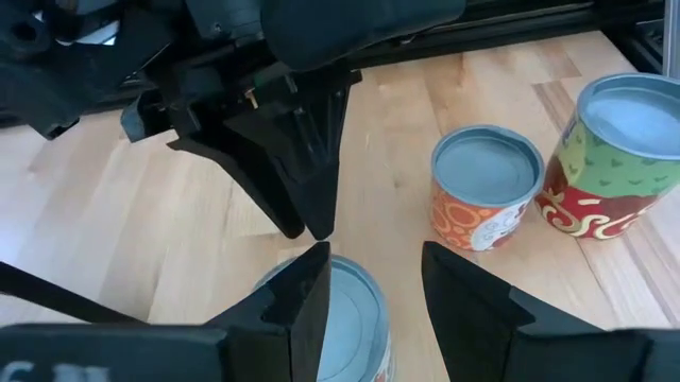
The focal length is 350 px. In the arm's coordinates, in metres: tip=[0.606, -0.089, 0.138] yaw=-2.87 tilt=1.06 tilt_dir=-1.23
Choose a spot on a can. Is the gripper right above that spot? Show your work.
Can: at (614, 160)
Where the gripper would land: (382, 307)
Gap right in the picture ~ 0.123 m
Gap up in the picture ~ 0.069 m
Picture right, in the arm's axes = (cos(yaw), sin(yaw)) = (cos(-2.87), sin(-2.87)) = (-0.963, -0.268)
Picture up, in the arm's axes = (-sin(yaw), cos(yaw)) = (0.268, -0.963)
Move = gap right * picture right + gap up * picture up = 0.123 * (-0.963, -0.268) + 0.069 * (0.268, -0.963) = (-0.100, -0.099) m
Goal = tip + move = (0.606, -0.089) + (-0.100, -0.099) = (0.506, -0.188) m
Distance to move = sqrt((-0.100)**2 + (-0.099)**2) = 0.141 m
Lined up (within 0.02 m)? 0.141 >= 0.02, so no
